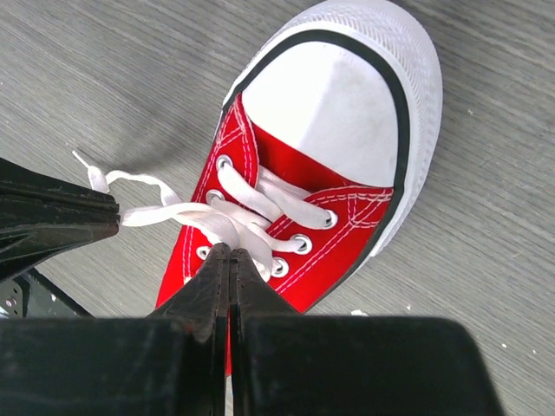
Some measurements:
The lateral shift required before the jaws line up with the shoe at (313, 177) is 0.032 metres to the right.
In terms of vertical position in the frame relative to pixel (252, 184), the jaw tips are further down.
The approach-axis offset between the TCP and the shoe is 0.020 metres.
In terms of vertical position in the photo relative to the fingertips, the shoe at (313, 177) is further up.
